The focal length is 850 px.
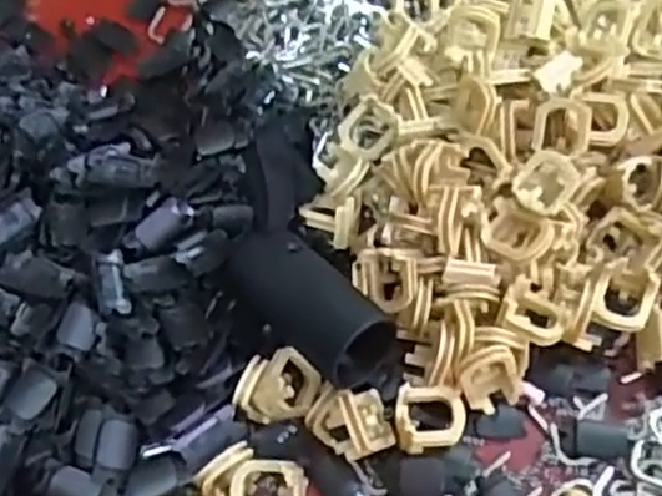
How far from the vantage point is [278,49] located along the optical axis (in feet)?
1.22

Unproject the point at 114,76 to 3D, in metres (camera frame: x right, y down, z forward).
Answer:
(-0.096, -0.076, 0.376)

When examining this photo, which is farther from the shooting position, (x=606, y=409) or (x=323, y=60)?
(x=323, y=60)

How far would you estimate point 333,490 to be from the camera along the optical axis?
30.2 centimetres

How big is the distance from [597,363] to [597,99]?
0.10 meters

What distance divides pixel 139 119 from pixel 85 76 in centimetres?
5.2

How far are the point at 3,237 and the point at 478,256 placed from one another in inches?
6.87

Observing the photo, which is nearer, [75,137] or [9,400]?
[9,400]

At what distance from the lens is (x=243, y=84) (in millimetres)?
355

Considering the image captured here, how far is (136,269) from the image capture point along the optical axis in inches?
12.22

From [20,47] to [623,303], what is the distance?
0.924 ft

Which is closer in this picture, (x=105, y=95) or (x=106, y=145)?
(x=106, y=145)

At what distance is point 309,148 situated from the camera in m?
0.36

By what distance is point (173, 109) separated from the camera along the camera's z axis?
34.8cm

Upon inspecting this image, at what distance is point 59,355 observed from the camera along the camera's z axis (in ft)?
0.96

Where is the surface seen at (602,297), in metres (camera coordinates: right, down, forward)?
(0.103, 0.019, 0.319)

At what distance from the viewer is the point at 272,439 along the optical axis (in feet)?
1.00

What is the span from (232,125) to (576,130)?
13.7 cm

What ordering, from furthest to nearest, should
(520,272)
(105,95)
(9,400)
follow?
(105,95)
(520,272)
(9,400)

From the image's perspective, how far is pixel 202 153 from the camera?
33.5 centimetres

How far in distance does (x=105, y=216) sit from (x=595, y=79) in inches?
7.87

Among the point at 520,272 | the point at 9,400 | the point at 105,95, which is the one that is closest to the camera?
the point at 9,400

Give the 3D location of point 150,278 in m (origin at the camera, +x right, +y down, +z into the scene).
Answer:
(-0.066, 0.011, 0.311)
